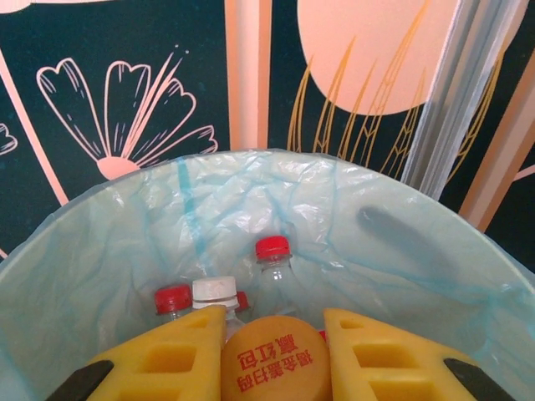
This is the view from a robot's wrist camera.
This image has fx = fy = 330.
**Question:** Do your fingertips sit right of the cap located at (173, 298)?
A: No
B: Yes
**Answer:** B: Yes

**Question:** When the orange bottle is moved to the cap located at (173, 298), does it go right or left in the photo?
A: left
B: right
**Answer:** A: left

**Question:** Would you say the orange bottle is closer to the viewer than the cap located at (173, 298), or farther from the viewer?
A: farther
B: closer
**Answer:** B: closer

